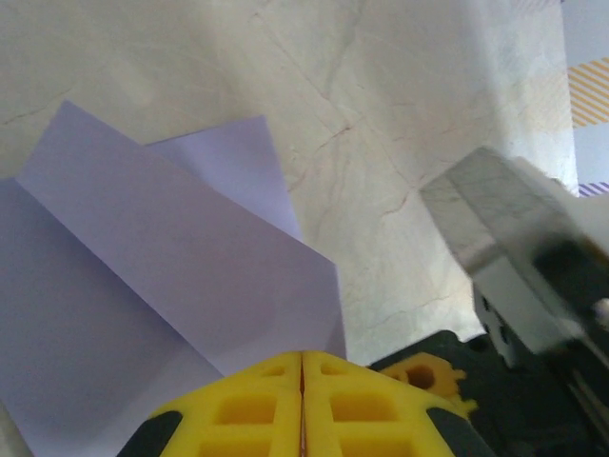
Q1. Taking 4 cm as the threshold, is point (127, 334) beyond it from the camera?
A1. yes

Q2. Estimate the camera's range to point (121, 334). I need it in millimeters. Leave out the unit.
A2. 96

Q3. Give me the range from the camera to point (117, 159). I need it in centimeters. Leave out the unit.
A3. 8.4

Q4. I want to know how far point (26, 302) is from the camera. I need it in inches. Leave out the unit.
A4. 3.2

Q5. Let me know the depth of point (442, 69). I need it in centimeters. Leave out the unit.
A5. 22.8

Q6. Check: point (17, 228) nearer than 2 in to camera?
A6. no

